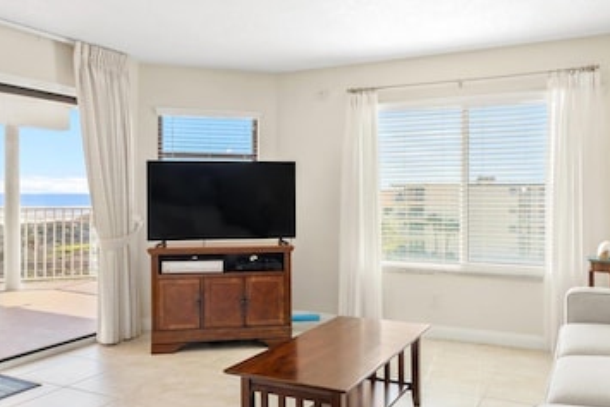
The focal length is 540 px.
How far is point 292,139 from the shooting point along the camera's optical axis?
17.8 feet

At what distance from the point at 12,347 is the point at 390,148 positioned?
357 centimetres

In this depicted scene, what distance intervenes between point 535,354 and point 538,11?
8.39 feet

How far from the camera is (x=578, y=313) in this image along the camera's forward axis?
310cm

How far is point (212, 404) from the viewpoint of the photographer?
326 centimetres

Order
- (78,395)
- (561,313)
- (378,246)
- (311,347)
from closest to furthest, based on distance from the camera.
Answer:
(311,347), (78,395), (561,313), (378,246)

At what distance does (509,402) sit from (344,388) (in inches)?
60.3

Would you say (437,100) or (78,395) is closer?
(78,395)

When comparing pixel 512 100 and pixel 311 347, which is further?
pixel 512 100

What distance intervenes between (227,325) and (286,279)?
621 millimetres

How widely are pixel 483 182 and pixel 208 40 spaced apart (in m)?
2.57

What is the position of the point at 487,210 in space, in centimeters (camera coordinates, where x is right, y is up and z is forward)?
(157, -6, 458)

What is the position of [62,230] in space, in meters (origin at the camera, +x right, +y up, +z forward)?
(-2.20, -0.25, 4.99)

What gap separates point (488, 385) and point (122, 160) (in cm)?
340

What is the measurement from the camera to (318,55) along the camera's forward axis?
4764mm

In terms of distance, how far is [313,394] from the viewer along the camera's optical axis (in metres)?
2.27

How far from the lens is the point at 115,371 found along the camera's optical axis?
3.92 m

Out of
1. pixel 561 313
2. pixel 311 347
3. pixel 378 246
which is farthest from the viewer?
pixel 378 246

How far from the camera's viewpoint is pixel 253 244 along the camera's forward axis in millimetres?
4832

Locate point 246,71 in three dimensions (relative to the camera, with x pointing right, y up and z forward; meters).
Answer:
(-0.57, 1.30, 5.37)

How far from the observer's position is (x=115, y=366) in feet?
13.3

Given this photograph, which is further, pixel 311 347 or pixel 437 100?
pixel 437 100

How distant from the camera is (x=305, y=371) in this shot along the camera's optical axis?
7.93ft
